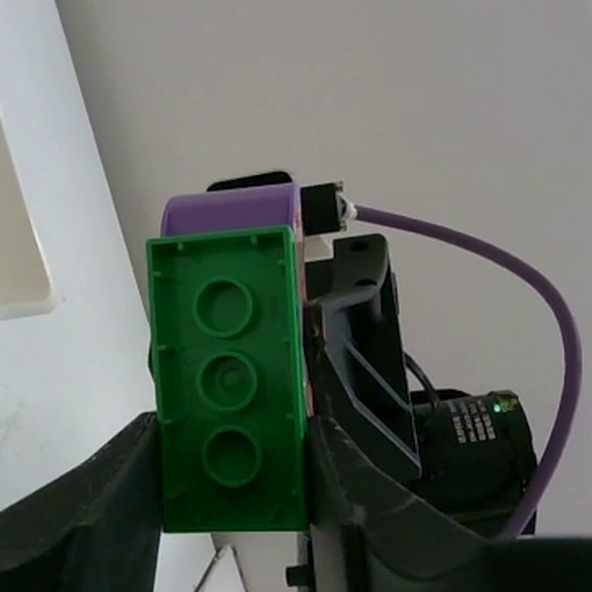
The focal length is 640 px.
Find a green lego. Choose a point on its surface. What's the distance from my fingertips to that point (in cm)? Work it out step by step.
Where the fingertips would meet: pixel (246, 427), depth: about 14.9 cm
Green lego: pixel (223, 290), depth: about 13.8 cm
Forward = object depth - fingertip depth = 13.8 - 14.9 = -1.1 cm
Right of the fingertips: about -0.5 cm
Down from the fingertips: about -3.1 cm
Total distance = sqrt(forward^2 + right^2 + down^2) = sqrt((-1.1)^2 + (-0.5)^2 + (-3.1)^2) = 3.3 cm
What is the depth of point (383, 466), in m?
0.194
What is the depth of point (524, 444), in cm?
27.7
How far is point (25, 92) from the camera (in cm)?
55.7
